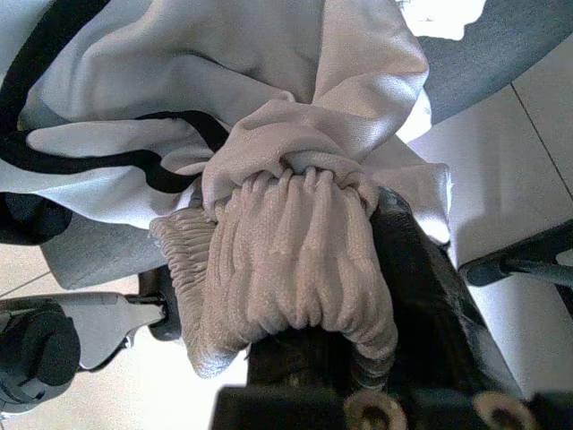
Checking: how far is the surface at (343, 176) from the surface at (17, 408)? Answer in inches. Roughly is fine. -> Around 14 inches
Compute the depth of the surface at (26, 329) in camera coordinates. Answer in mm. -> Around 292 millimetres
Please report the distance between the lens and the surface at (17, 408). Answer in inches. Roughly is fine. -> Around 11 inches
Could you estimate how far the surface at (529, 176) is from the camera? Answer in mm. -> Around 610 millimetres
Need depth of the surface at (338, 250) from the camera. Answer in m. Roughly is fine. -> Around 0.06 metres
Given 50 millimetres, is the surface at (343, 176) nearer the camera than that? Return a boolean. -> False
